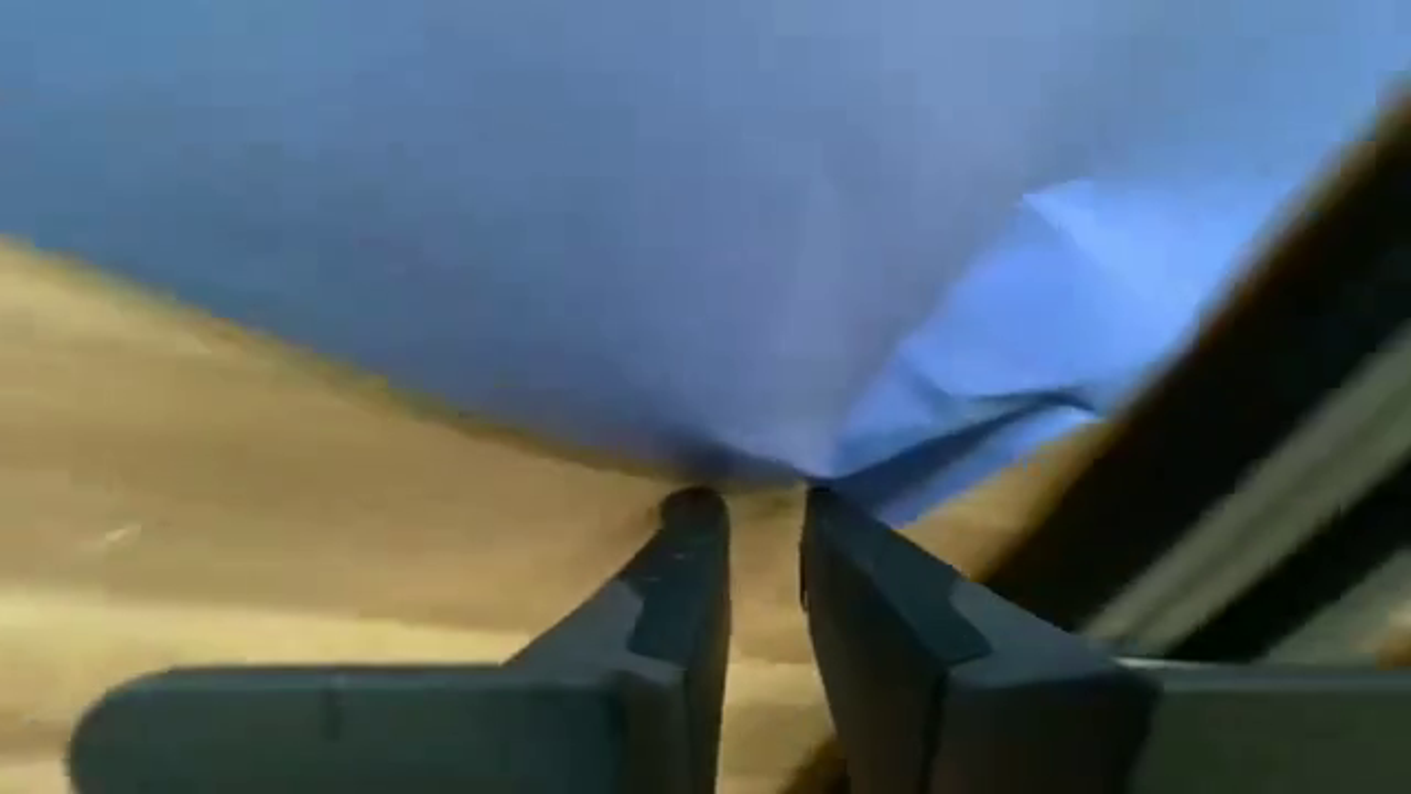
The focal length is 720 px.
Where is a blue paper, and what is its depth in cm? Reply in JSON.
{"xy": [761, 453], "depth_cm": 10.9}
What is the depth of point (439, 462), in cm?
9.7
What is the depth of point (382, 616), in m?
0.11
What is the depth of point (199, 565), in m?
0.10
